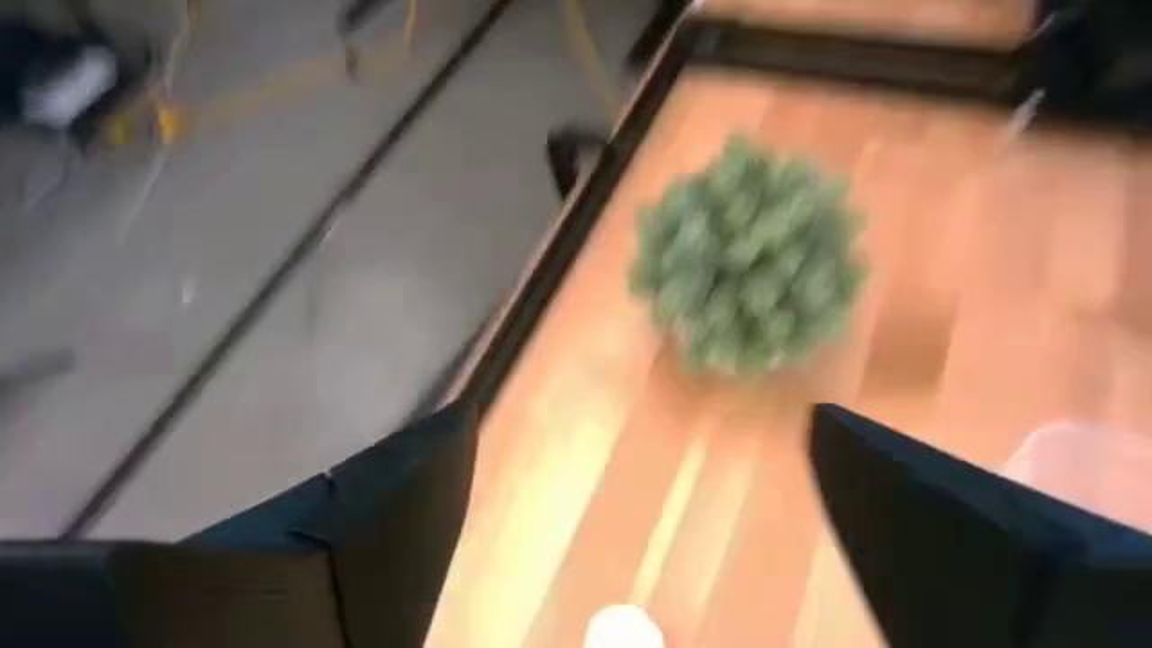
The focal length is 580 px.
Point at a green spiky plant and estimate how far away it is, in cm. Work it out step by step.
Pixel: (746, 270)
Opposite edges: (689, 176), (819, 342)
Span in the image = sqrt((819 - 689)^2 + (342 - 176)^2) = 211 px
True span: about 12.7 cm
Distance = focal length * true span / span in the image = 580 * 12.7 / 211 = 34.9 cm
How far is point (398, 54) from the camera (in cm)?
247.4
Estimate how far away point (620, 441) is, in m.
0.417
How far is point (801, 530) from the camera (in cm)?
36.5
